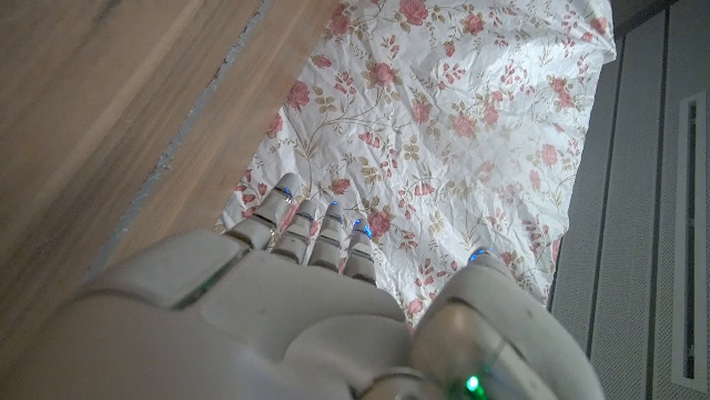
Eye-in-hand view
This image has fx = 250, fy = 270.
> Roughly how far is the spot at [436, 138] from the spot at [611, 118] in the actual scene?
around 165.8 cm
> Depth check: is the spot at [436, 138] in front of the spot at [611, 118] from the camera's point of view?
yes
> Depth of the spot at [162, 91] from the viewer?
around 19.7 cm
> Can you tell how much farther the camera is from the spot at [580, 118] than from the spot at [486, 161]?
around 14.6 cm
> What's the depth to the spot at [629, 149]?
around 135.8 cm
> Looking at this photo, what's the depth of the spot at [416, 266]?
around 59.1 cm
